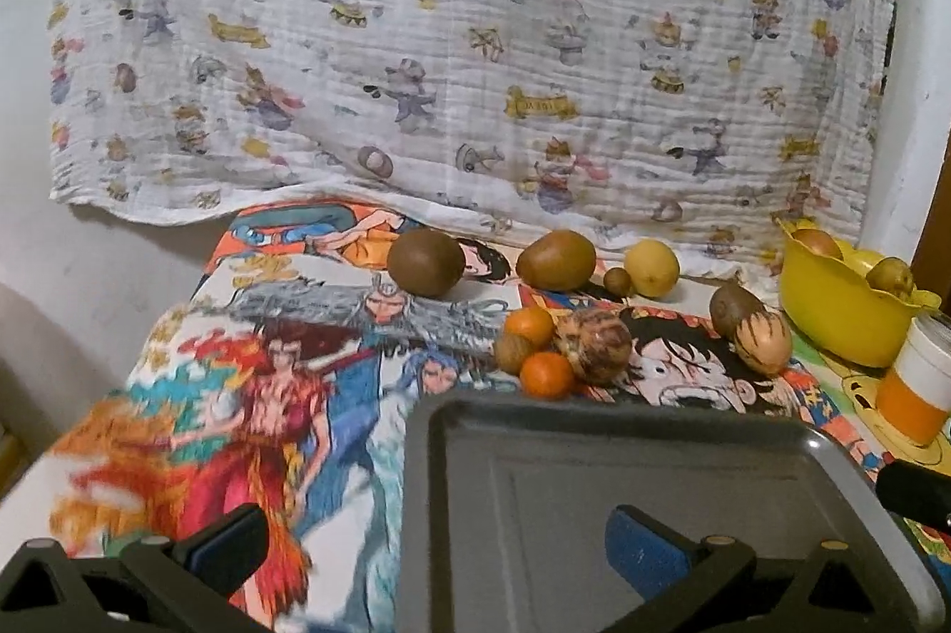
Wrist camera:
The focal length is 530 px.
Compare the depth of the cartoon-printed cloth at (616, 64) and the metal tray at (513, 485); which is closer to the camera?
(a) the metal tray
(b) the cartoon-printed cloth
a
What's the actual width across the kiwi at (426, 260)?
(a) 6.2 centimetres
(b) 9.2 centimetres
a
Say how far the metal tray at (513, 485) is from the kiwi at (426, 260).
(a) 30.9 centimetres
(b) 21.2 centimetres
b
